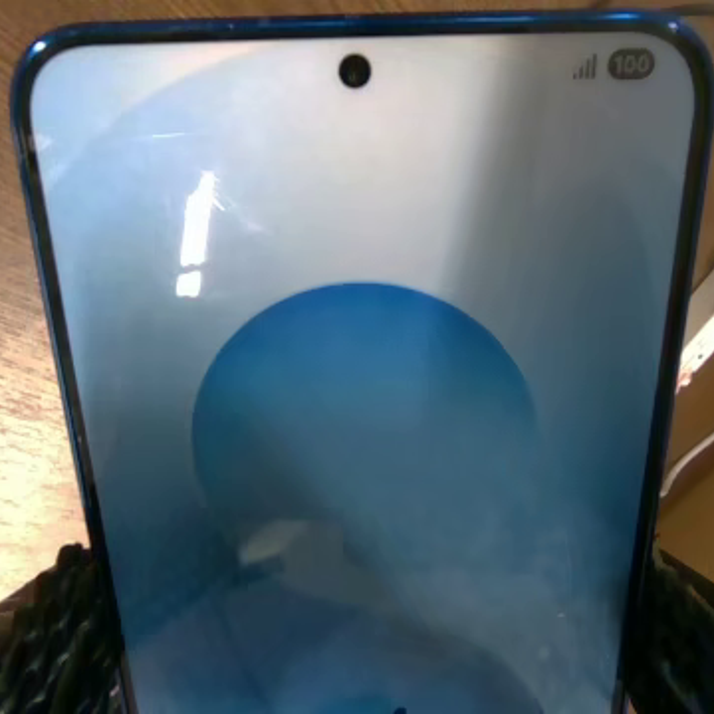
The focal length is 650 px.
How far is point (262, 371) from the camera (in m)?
0.081
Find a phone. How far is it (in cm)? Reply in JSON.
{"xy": [363, 207], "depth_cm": 7.4}
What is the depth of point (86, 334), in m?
0.079
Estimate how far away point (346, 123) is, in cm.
7.2
